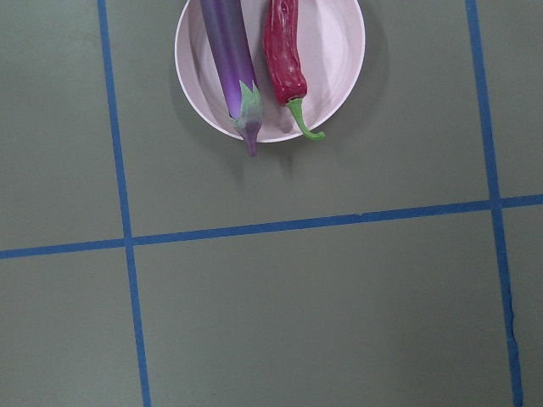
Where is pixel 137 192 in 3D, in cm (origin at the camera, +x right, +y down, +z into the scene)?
(-15.7, -1.5, 46.2)

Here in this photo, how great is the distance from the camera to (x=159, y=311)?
0.460 m

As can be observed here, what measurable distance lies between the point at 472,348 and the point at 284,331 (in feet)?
0.636

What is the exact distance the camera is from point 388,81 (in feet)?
1.349

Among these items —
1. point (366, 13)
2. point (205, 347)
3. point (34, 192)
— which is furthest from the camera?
point (34, 192)

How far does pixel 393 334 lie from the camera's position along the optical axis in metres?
0.415

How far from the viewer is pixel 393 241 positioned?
0.413 meters

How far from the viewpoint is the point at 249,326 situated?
44.2 centimetres

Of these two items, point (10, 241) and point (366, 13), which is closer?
point (366, 13)

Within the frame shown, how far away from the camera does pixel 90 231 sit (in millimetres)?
473

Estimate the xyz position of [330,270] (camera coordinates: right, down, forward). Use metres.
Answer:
(0.064, 0.071, 0.425)

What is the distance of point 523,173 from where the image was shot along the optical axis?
39.0cm

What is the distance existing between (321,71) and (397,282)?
23.7 cm

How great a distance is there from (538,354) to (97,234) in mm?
496

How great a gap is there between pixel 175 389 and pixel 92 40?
1.395ft

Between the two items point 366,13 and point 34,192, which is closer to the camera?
point 366,13

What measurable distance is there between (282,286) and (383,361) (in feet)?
0.434

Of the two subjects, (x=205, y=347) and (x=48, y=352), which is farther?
(x=48, y=352)

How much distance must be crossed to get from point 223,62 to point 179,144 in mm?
112

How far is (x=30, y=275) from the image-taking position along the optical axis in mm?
489

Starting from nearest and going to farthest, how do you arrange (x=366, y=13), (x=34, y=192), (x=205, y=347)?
1. (x=366, y=13)
2. (x=205, y=347)
3. (x=34, y=192)

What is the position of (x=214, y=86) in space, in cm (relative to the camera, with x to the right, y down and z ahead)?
(-6.4, -13.2, 43.8)

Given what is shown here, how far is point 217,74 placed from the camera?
43.9 cm
